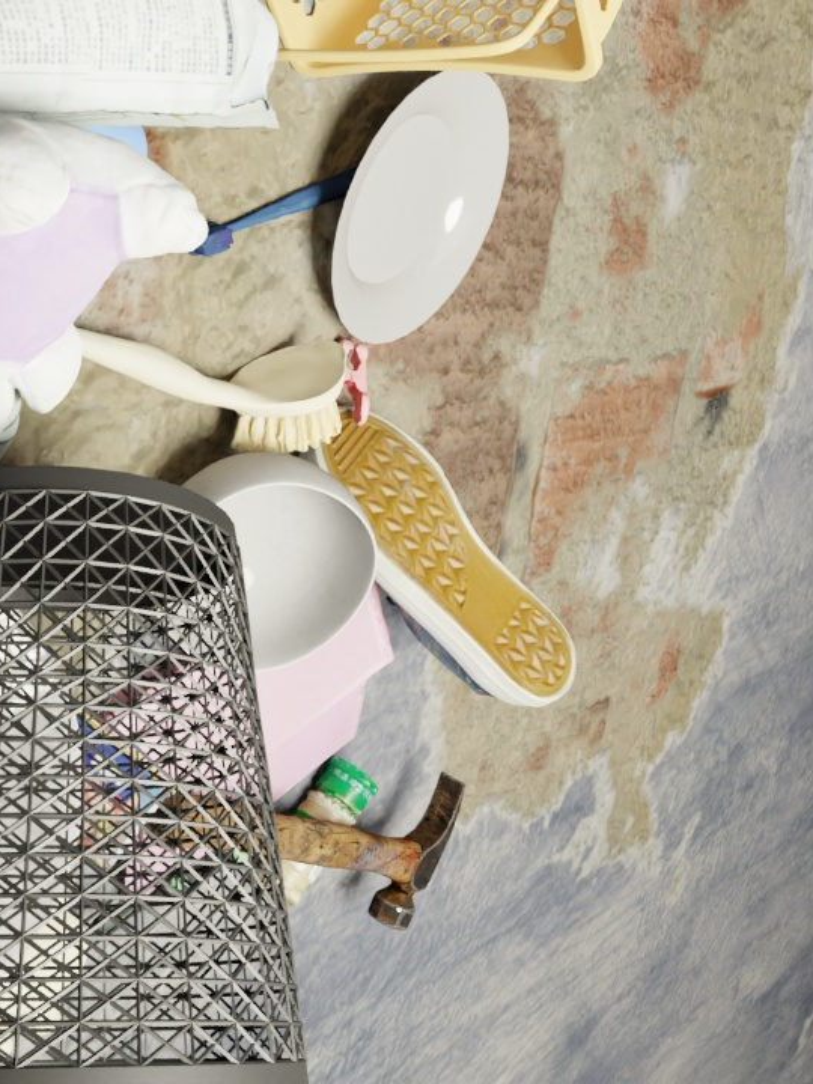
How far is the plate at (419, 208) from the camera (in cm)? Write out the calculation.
Edges: (484, 74), (351, 337)
True span parallel to the image plane ≈ 18.1 cm
Span in pixels = √((484 - 351)² + (337 - 74)²) = 295 px
Focal length ≈ 1380 px
Distance = focal length · true span / span in pixels = 1380 · 18.1 / 295 = 84.7 cm
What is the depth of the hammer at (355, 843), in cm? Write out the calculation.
Edges: (274, 821), (456, 821)
True span parallel to the image plane ≈ 12.1 cm
Span in pixels = 456 - 274 = 182 px
Distance = focal length · true span / span in pixels = 1380 · 12.1 / 182 = 91.7 cm
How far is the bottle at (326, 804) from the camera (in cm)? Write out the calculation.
Edges: (371, 777), (285, 904)
True span parallel to the image plane ≈ 10.9 cm
Span in pixels = √((371 - 285)² + (904 - 777)²) = 153 px
Distance = focal length · true span / span in pixels = 1380 · 10.9 / 153 = 98.3 cm
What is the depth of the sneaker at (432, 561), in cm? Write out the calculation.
Edges: (343, 417), (560, 697)
True span parallel to the image plane ≈ 22.9 cm
Span in pixels = √((560 - 343)² + (697 - 417)²) = 354 px
Distance = focal length · true span / span in pixels = 1380 · 22.9 / 354 = 89.3 cm
